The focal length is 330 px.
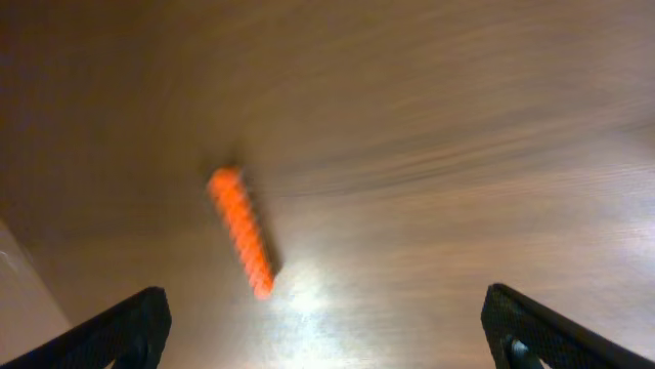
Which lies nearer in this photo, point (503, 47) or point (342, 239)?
point (503, 47)

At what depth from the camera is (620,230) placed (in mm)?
226

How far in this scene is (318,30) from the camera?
0.22 metres

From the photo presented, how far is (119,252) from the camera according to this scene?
35.0cm

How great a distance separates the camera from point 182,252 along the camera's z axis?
328 mm

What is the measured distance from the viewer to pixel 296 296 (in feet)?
1.03

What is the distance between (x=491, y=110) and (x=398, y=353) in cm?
23.0

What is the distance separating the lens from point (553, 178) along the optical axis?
0.733 ft

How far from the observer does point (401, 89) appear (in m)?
0.23

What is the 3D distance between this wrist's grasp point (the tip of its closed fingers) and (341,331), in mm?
245

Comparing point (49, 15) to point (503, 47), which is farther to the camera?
point (49, 15)

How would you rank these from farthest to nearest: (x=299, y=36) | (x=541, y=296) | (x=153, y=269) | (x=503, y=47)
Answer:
(x=153, y=269), (x=541, y=296), (x=299, y=36), (x=503, y=47)

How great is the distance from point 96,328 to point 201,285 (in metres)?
0.29

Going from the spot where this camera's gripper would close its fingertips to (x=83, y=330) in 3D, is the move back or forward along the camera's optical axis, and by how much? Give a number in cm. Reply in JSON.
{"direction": "back", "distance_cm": 2.9}

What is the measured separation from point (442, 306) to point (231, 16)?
0.922 ft

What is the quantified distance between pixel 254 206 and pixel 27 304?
35.3 centimetres

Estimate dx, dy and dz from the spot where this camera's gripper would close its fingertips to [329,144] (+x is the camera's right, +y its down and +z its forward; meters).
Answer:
(0.001, -0.065, 0.157)

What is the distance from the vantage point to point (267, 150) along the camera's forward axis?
266 millimetres

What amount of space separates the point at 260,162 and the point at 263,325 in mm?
175

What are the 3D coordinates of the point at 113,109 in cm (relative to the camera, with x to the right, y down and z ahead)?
(-18.8, -6.6, 28.6)

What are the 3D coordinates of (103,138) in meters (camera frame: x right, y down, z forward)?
(-0.206, -0.042, 0.300)

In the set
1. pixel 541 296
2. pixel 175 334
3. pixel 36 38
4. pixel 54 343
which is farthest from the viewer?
pixel 175 334

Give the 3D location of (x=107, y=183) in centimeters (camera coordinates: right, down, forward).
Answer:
(-21.4, -0.1, 31.9)

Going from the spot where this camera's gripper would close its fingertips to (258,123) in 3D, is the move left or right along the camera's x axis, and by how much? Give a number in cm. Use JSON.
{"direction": "left", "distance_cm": 5.4}

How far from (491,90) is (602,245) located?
0.14 m

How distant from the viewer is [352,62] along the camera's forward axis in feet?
0.74

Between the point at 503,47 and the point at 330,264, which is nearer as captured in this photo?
the point at 503,47
